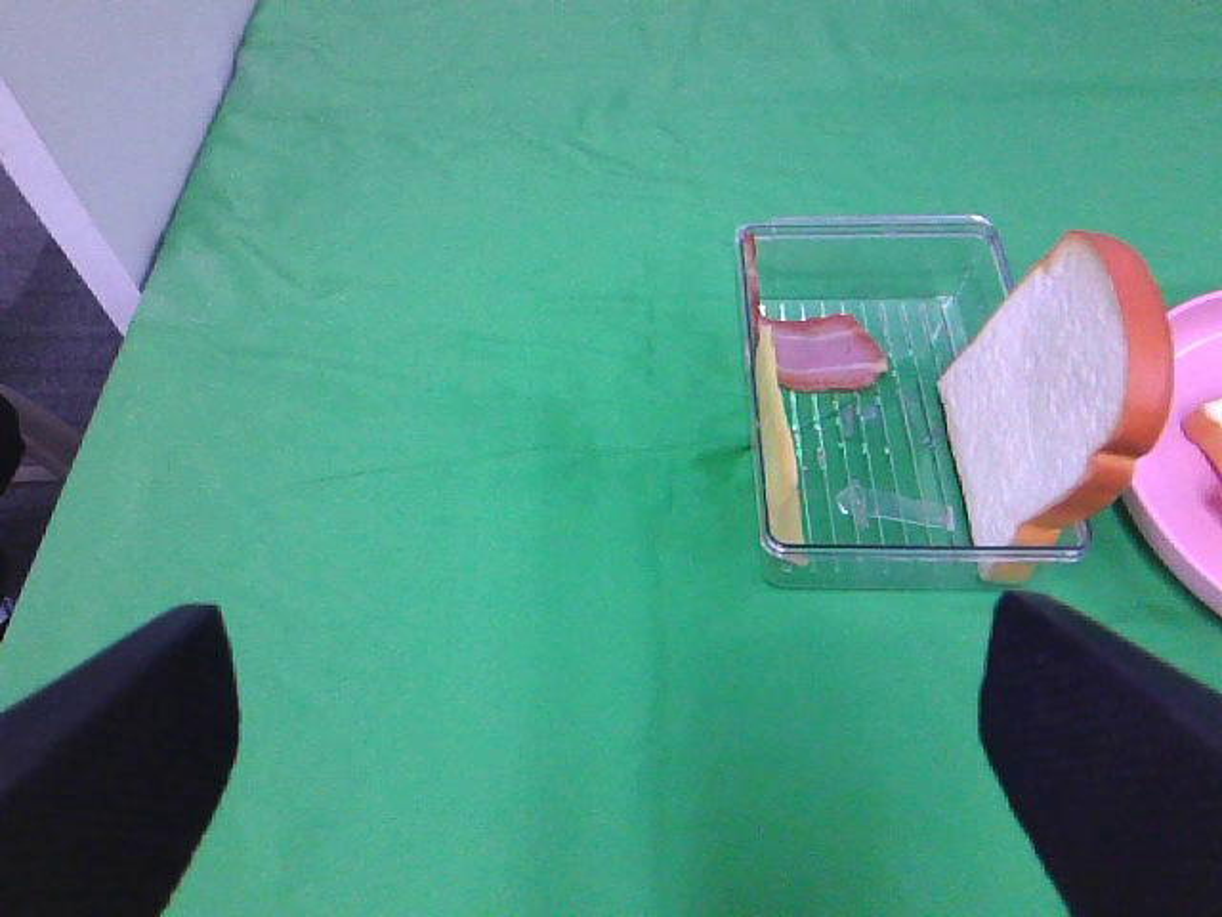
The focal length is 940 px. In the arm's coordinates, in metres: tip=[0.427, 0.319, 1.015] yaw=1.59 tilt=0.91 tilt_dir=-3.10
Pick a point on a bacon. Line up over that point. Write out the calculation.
Bacon: at (825, 354)
Where the gripper would land: (611, 888)
Error right in the picture ≈ 0.113 m
Error up in the picture ≈ 0.252 m
Picture right, in the arm's axes = (cos(yaw), sin(yaw)) = (cos(1.59), sin(1.59)) = (-0.019, 1.000)
Picture up, in the arm's axes = (-sin(yaw), cos(yaw)) = (-1.000, -0.019)
Move = error right · picture right + error up · picture up = 0.113 · (-0.019, 1.000) + 0.252 · (-1.000, -0.019) = (-0.254, 0.108) m
Goal = tip + move = (0.427, 0.319) + (-0.254, 0.108) = (0.173, 0.427) m
Length of the move = √((-0.254)² + 0.108²) = 0.276 m
Lined up already (within 0.02 m)? 0.276 ≥ 0.02, so no
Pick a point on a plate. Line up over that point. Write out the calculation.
Plate: at (1173, 497)
Where the gripper would land: (611, 888)
Error right in the picture ≈ 0.259 m
Error up in the picture ≈ 0.163 m
Picture right, in the arm's axes = (cos(yaw), sin(yaw)) = (cos(1.59), sin(1.59)) = (-0.019, 1.000)
Picture up, in the arm's axes = (-sin(yaw), cos(yaw)) = (-1.000, -0.019)
Move = error right · picture right + error up · picture up = 0.259 · (-0.019, 1.000) + 0.163 · (-1.000, -0.019) = (-0.168, 0.256) m
Goal = tip + move = (0.427, 0.319) + (-0.168, 0.256) = (0.259, 0.575) m
Length of the move = √((-0.168)² + 0.256²) = 0.306 m
Lined up already (within 0.02 m)? 0.306 ≥ 0.02, so no
